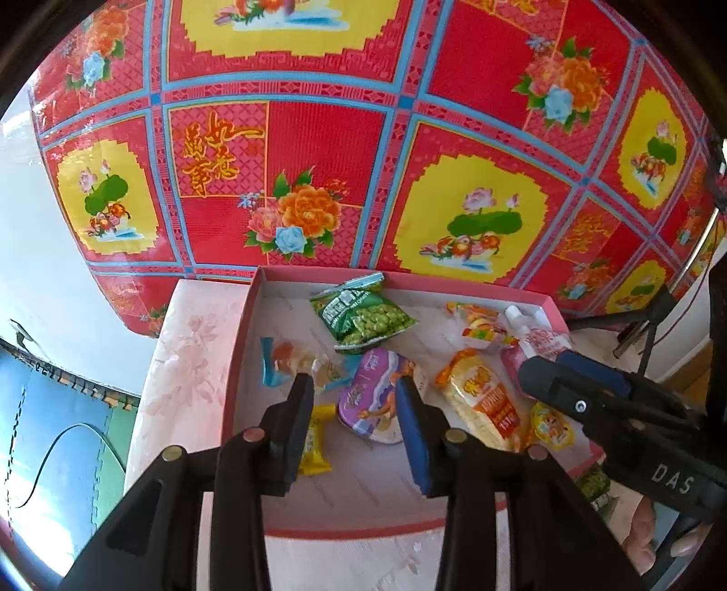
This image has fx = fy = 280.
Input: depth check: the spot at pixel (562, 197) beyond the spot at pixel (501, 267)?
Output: no
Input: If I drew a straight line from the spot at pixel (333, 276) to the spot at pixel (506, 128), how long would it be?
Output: 0.160 meters
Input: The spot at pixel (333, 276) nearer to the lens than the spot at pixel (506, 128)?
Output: no
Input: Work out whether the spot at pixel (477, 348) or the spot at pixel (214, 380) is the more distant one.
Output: the spot at pixel (477, 348)
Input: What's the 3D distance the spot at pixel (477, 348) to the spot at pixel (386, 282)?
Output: 0.091 meters
